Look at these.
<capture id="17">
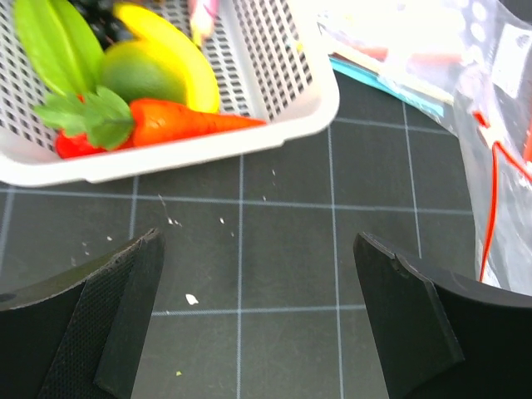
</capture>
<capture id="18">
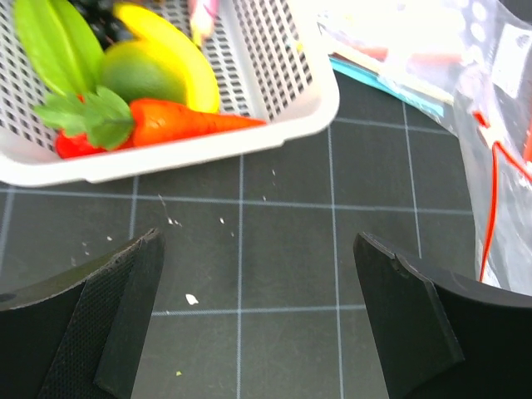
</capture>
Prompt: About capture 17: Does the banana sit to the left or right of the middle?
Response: left

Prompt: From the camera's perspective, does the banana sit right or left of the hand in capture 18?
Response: left

